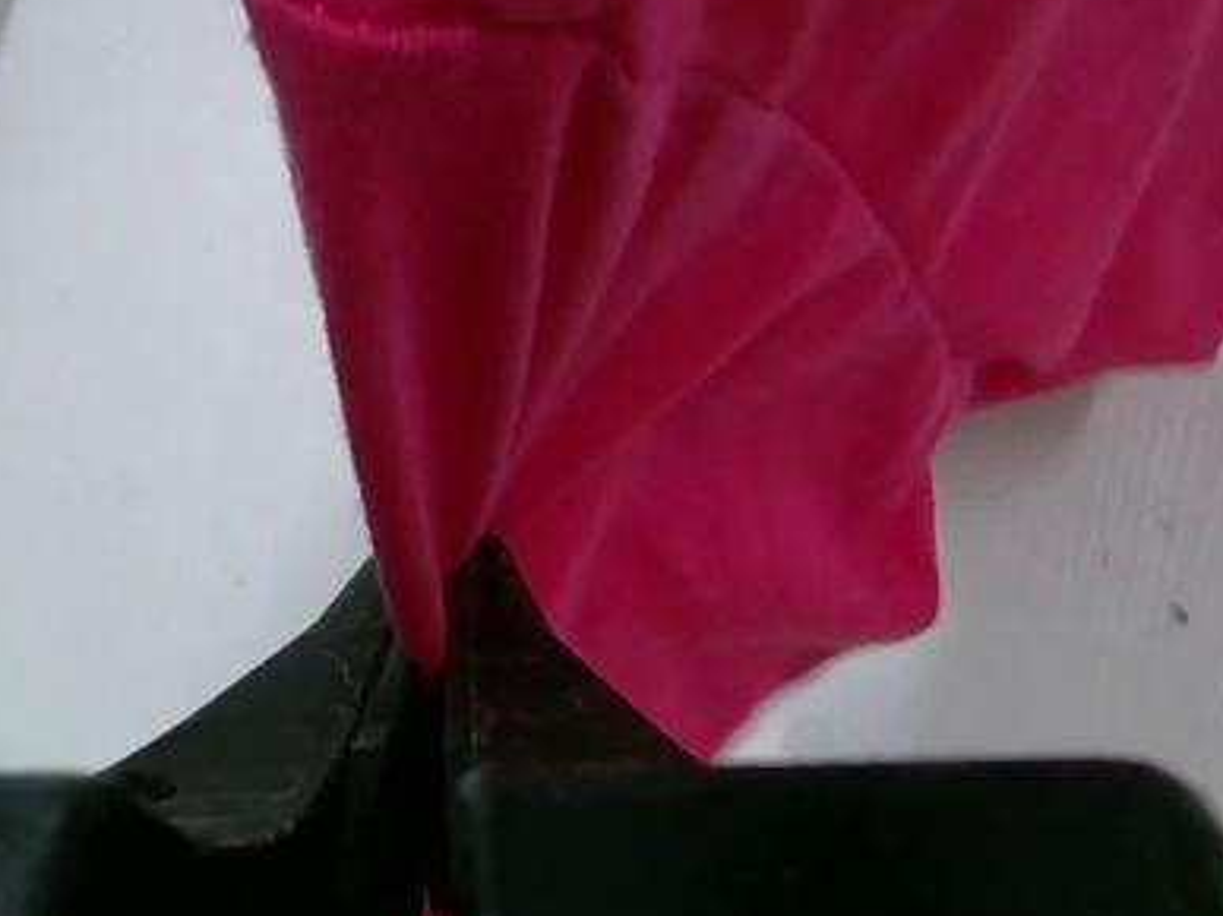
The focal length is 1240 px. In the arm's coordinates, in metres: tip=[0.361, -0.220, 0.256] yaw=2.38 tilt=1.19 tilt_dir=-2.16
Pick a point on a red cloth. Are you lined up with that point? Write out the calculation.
Red cloth: at (734, 121)
Going straight down, the gripper lands at: (784, 673)
Gap right in the picture ~ 0.039 m, after correcting for the viewing angle (in raw pixels, the point is left of the landing spot)
Gap up in the picture ~ 0.047 m
Picture right, in the arm's axes = (cos(yaw), sin(yaw)) = (cos(2.38), sin(2.38)) = (-0.724, 0.690)
Picture up, in the arm's axes = (-sin(yaw), cos(yaw)) = (-0.690, -0.724)
Move = gap right * picture right + gap up * picture up = 0.039 * (-0.724, 0.690) + 0.047 * (-0.690, -0.724) = (-0.061, -0.007) m
Target = tip + move = (0.361, -0.220) + (-0.061, -0.007) = (0.300, -0.227) m
Length of the move = sqrt((-0.061)**2 + (-0.007)**2) = 0.061 m
Lined up (within 0.02 m)? 0.061 >= 0.02, so no
